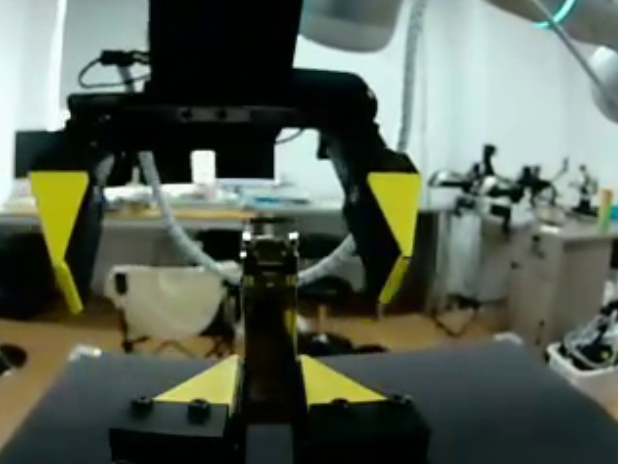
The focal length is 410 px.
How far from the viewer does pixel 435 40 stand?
8.803 feet

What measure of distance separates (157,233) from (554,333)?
7.944 ft

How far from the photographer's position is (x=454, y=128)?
109.55 inches

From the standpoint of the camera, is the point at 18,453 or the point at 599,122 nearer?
the point at 18,453

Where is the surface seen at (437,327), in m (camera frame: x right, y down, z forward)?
(0.804, 0.601, 2.453)

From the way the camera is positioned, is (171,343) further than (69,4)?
No

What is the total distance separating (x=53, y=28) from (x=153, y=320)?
2.458 m

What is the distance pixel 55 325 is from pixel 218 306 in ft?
4.579

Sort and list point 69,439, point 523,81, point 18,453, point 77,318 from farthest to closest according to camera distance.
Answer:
point 523,81 → point 77,318 → point 69,439 → point 18,453

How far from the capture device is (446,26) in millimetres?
2667

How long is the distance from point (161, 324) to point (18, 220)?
4.259 feet

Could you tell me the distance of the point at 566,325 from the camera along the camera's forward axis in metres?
1.644

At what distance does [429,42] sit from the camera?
2.684 m

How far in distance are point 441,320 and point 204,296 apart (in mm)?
1650

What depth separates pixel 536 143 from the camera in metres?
2.829

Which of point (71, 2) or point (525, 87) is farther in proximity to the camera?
point (525, 87)

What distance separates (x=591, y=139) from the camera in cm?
257.1

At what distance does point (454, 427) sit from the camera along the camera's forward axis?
1.328ft

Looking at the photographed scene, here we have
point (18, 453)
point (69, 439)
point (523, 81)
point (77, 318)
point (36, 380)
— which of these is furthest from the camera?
point (523, 81)

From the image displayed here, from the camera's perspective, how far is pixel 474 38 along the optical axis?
2.652 m

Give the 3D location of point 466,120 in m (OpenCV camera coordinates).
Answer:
(1.154, -0.784, 2.769)

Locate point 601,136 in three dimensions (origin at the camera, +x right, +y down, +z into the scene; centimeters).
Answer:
(221.2, -65.8, 247.0)

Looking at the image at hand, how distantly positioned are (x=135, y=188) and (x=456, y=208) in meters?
1.948
